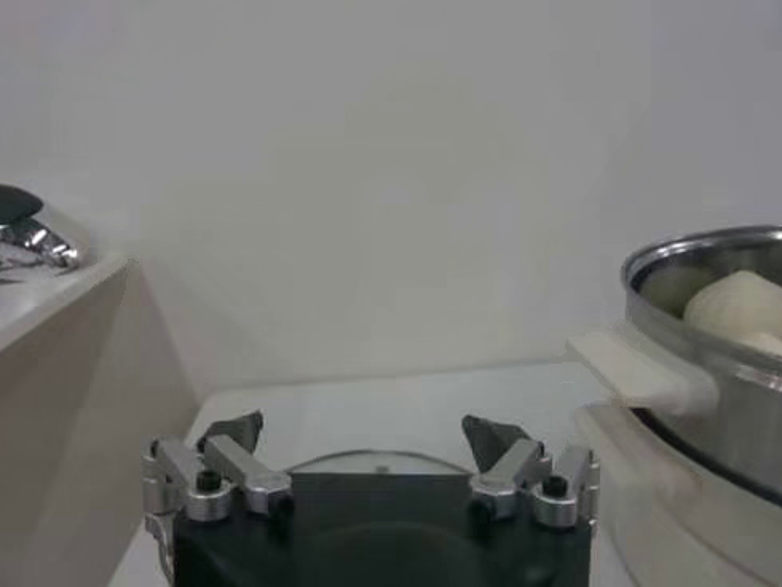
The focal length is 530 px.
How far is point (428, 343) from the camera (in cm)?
68.1
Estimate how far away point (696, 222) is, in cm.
61.6
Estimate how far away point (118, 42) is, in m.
0.57
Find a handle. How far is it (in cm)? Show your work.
Location: (655, 382)
Opposite edges: (582, 336), (705, 412)
Size in the image = √((705 − 582)² + (412 − 336)²) = 145 px
Actual size ≈ 7.8 cm
Distance from the camera = focal length × actual size / size in the image = 530 × 7.8 / 145 = 28.5 cm
